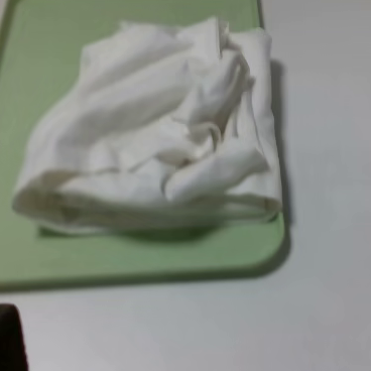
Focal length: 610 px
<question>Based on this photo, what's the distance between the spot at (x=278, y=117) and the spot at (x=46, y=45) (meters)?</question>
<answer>0.253</answer>
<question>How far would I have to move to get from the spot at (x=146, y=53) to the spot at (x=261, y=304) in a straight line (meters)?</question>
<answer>0.224</answer>
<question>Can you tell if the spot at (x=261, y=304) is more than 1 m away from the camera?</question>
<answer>no</answer>
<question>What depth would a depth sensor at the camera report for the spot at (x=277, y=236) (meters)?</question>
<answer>0.463</answer>
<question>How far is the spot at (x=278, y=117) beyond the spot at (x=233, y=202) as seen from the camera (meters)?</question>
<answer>0.080</answer>
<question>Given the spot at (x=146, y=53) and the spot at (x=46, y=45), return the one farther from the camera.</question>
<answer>spot at (x=46, y=45)</answer>
